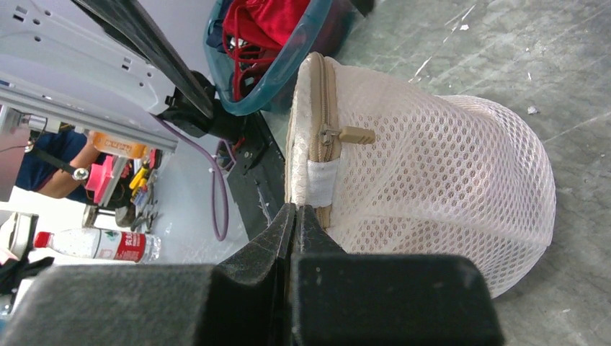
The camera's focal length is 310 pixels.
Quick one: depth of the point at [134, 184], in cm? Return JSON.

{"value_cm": 97.3}

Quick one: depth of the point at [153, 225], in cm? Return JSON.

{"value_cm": 81.1}

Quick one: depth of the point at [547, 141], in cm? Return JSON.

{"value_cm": 22.4}

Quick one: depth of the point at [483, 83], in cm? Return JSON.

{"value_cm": 27.1}

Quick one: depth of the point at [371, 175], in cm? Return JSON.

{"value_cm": 14.9}

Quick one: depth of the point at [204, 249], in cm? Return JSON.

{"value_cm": 56.5}

